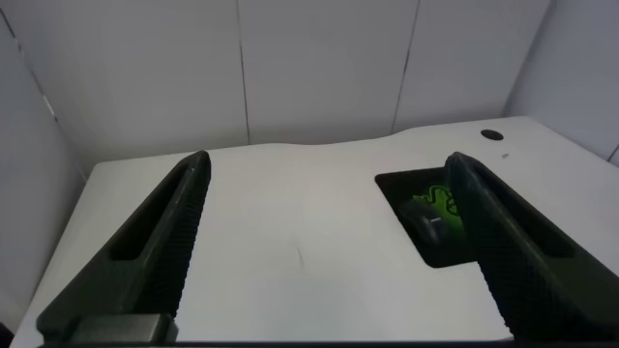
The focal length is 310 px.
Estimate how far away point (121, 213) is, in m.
0.584
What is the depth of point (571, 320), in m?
0.066
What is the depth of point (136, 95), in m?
0.673
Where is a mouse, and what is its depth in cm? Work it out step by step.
Position in the image: (418, 212)
Edges: (408, 201), (442, 241)
Apparent size = sqrt((442 - 408)^2 + (241 - 201)^2) = 52 px
Real size ≈ 9.6 cm
Distance from the camera = focal length * real size / apparent size = 310 * 9.6 / 52 = 57.2 cm
